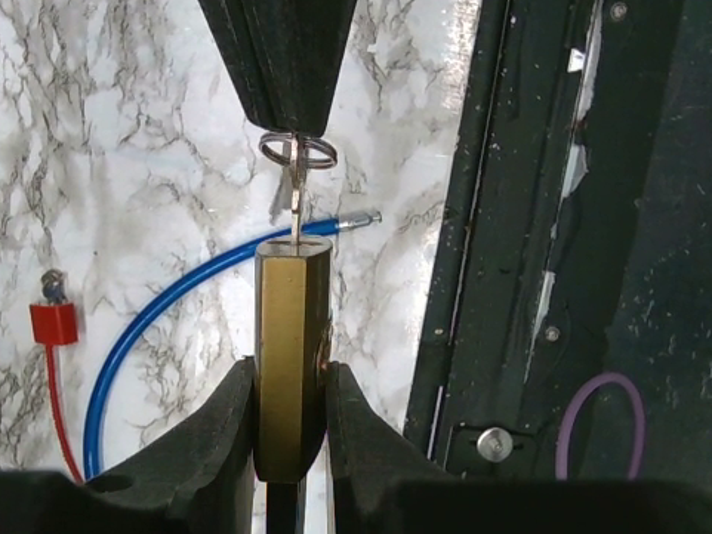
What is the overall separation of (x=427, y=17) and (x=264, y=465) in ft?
1.289

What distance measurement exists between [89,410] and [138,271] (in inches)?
4.66

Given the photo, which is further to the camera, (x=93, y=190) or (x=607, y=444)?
(x=607, y=444)

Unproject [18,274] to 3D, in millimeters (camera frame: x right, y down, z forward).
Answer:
(-260, 5, 430)

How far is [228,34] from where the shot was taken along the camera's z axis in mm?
102

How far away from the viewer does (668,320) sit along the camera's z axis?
476mm

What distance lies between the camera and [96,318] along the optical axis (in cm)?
43.9

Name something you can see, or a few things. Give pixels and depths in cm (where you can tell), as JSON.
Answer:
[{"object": "brass padlock", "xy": [290, 355], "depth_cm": 10.8}, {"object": "small ring", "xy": [295, 151]}, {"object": "key", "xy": [298, 212]}, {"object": "small red lock", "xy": [54, 321], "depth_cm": 41.2}]

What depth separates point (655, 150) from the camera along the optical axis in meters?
0.456

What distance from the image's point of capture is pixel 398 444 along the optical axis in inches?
3.55

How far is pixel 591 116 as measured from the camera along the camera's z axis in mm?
449

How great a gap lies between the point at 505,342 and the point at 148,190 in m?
0.301

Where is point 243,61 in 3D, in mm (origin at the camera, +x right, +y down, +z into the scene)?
(-20, -36, 104)

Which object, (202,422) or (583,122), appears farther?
(583,122)

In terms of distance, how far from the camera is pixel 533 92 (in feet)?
1.459

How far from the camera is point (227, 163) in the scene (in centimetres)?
43.2

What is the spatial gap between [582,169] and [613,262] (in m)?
0.078
